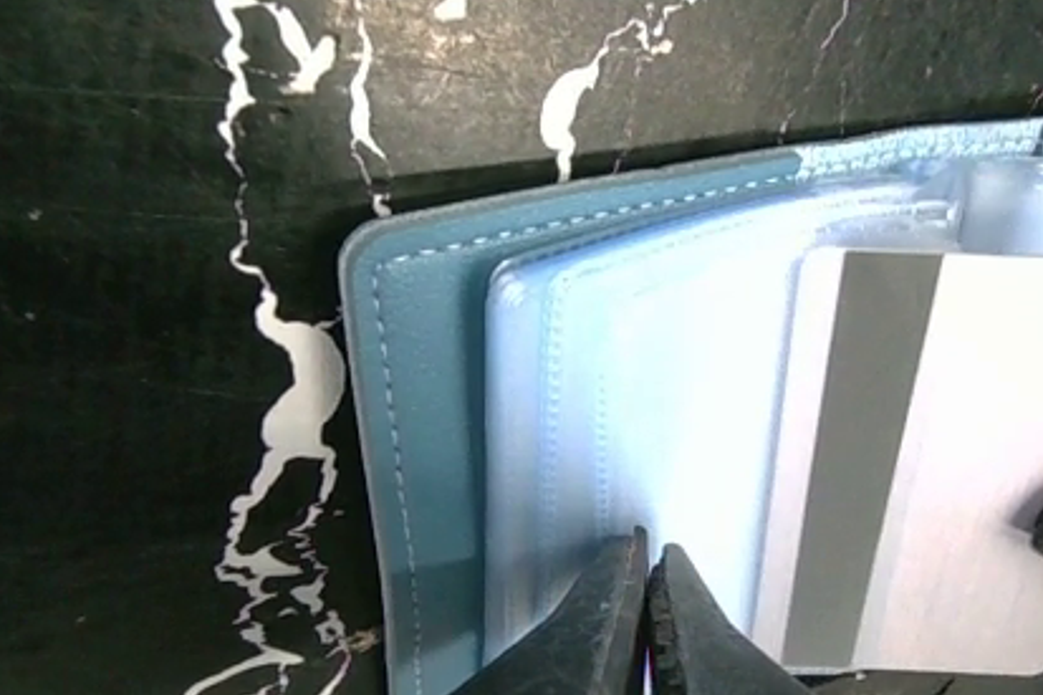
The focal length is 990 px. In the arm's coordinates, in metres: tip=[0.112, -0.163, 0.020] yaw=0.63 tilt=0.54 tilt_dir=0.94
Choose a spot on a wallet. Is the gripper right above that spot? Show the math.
Wallet: pixel (435, 271)
Where the gripper would land: (619, 520)
Error right in the image: about -0.024 m
Error up in the image: about 0.054 m
Image right, in the arm's axes = (cos(yaw), sin(yaw)) = (cos(0.63), sin(0.63)) = (0.808, 0.589)
Image up, in the arm's axes = (-sin(yaw), cos(yaw)) = (-0.589, 0.808)
Move = error right * image right + error up * image up = -0.024 * (0.808, 0.589) + 0.054 * (-0.589, 0.808) = (-0.051, 0.029) m
Target = tip + move = (0.112, -0.163) + (-0.051, 0.029) = (0.061, -0.134) m
Distance to move = sqrt((-0.051)^2 + 0.029^2) = 0.059 m
Lined up (within 0.02 m)? 0.059 >= 0.02, so no
